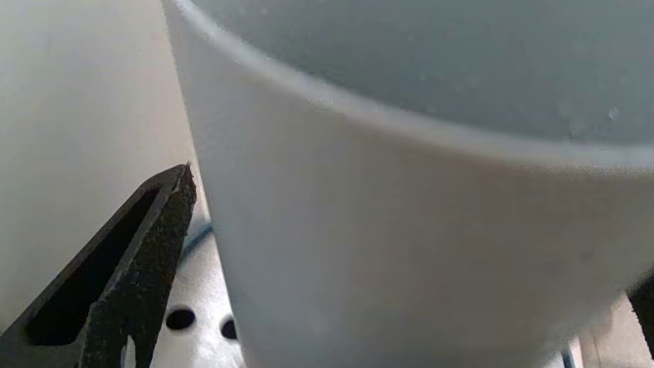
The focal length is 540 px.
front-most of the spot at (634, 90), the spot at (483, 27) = spot at (634, 90)
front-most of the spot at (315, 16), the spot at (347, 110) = spot at (347, 110)
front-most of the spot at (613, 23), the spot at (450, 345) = spot at (450, 345)
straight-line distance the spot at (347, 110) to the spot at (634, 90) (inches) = 2.5
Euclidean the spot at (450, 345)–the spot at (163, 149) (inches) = 5.0
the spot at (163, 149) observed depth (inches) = 6.8
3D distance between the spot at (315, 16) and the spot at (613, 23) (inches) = 2.1
